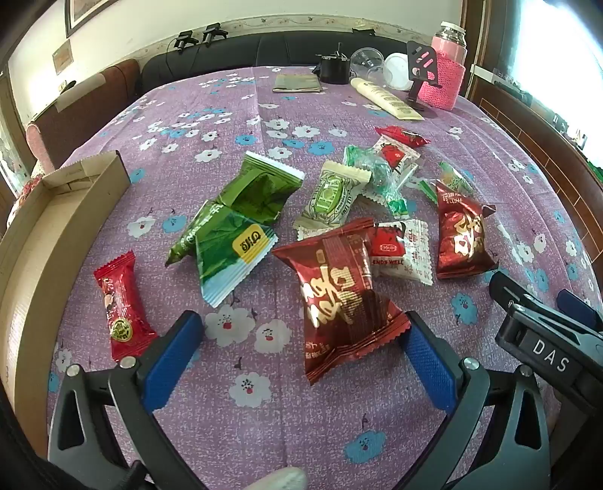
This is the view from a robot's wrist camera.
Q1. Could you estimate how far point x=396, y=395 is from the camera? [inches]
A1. 3.4 inches

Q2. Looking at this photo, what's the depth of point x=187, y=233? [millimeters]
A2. 109 millimeters

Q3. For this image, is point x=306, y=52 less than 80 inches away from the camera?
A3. Yes

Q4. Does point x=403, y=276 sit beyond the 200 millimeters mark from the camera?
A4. No

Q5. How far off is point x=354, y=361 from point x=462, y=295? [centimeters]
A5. 8.2 centimeters

